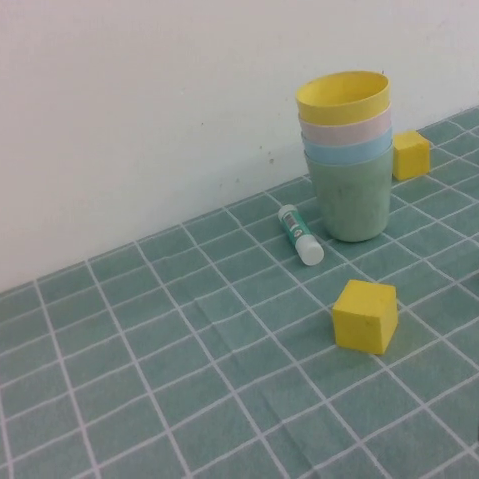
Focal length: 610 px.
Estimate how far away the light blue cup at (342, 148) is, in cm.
50.2
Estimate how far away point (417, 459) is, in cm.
35.0
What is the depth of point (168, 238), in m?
0.598
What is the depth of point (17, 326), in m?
0.514
